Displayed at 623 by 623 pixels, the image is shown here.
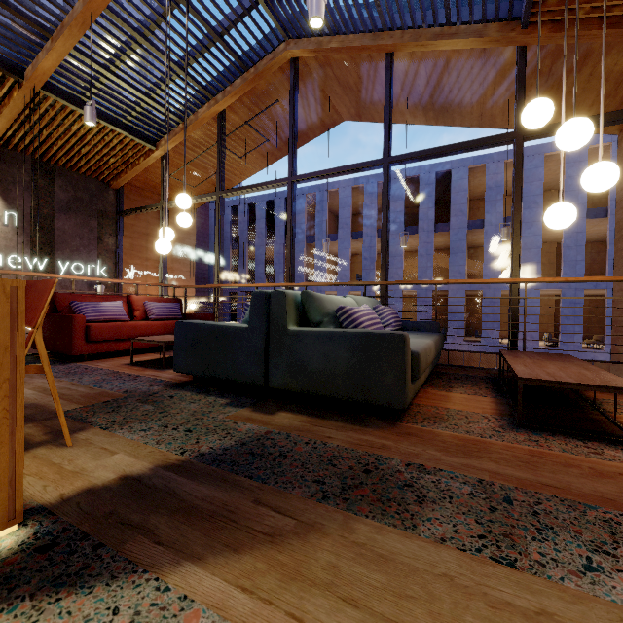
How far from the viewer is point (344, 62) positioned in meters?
6.62

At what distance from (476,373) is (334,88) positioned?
749 cm

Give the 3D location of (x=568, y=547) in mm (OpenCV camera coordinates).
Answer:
(803, 739, 975)

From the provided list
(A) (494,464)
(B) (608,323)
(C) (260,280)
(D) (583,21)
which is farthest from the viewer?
(C) (260,280)

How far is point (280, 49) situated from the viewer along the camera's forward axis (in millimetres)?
6344

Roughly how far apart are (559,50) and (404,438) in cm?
663

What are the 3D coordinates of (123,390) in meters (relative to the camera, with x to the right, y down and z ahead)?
(-1.59, 0.67, 2.63)

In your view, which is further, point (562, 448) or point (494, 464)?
point (562, 448)

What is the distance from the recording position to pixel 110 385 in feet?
9.11

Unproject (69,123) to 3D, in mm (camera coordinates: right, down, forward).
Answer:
(-5293, -4122, 6816)

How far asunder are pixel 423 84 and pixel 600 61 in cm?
287

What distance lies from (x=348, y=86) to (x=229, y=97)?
280 cm

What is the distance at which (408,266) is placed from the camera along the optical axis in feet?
94.0

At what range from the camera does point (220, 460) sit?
4.84 ft

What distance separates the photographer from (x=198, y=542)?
3.16 feet

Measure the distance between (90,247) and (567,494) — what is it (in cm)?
1058

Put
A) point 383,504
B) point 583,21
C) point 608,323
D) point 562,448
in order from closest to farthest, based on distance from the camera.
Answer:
point 383,504 < point 562,448 < point 583,21 < point 608,323

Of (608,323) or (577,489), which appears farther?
(608,323)

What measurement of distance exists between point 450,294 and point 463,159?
8818 millimetres

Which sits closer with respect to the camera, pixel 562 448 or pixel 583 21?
pixel 562 448

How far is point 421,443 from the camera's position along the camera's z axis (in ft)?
5.63

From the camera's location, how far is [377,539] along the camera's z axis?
99cm

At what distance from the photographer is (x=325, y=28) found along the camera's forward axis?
594cm
